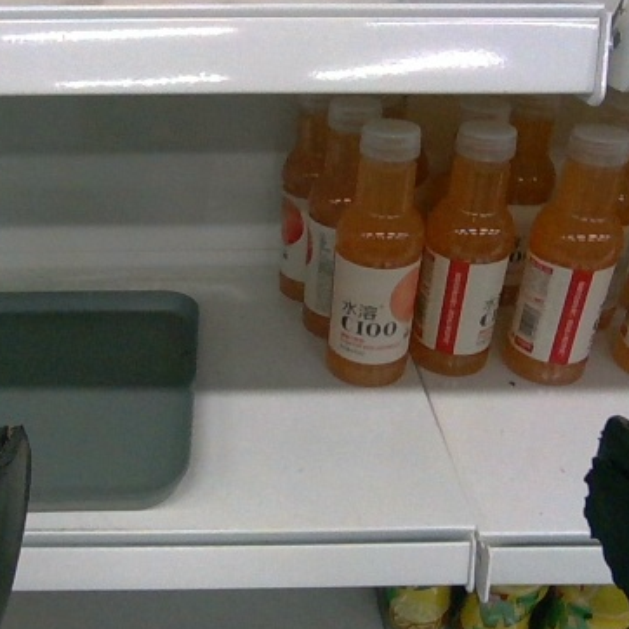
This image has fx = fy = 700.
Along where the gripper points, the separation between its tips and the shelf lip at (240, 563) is 8 inches.
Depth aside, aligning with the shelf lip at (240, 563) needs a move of 0 inches to the left and 11 inches down.
